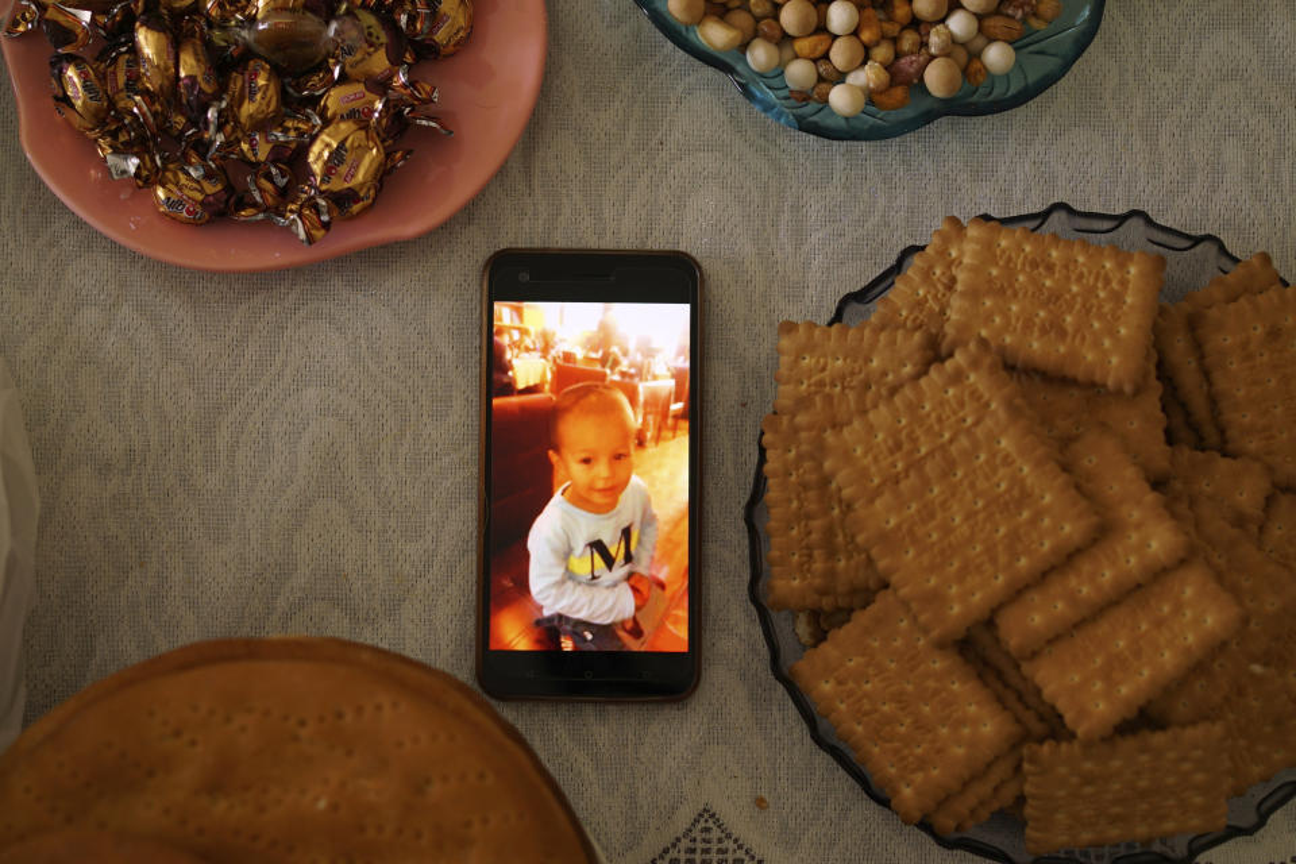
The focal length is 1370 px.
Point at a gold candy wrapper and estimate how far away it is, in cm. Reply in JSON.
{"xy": [347, 165], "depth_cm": 41.8}
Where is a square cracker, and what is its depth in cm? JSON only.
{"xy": [956, 493], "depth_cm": 40.3}
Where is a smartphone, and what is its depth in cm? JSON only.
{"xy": [590, 473], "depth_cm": 44.7}
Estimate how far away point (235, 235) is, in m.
0.443
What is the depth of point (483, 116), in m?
0.443
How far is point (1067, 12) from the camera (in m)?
0.433
